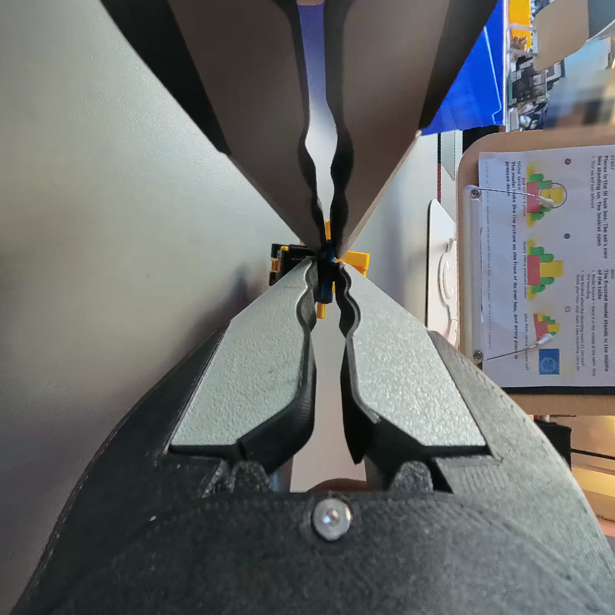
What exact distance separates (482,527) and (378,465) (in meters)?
0.029

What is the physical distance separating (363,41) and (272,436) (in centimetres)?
9.4

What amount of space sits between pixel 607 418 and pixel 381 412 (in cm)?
650.2

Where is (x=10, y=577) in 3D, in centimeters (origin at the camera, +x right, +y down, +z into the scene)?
(-9.4, 8.6, 11.3)

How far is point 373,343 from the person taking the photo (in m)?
0.090

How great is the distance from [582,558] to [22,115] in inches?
7.27

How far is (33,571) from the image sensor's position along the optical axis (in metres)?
0.117

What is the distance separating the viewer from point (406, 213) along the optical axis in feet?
1.281

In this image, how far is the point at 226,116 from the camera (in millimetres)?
87

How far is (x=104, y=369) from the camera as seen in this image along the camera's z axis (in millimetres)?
133

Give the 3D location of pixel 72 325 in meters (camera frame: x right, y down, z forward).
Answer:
(-0.086, 0.006, 0.125)

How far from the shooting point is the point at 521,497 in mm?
55

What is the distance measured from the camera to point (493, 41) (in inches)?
15.19

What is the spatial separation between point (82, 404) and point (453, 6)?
169 millimetres

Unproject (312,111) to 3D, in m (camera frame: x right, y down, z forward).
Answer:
(0.006, -0.150, 0.239)

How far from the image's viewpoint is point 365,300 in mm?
107

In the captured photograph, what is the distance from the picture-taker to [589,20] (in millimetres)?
1361

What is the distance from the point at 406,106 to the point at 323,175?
0.172 metres
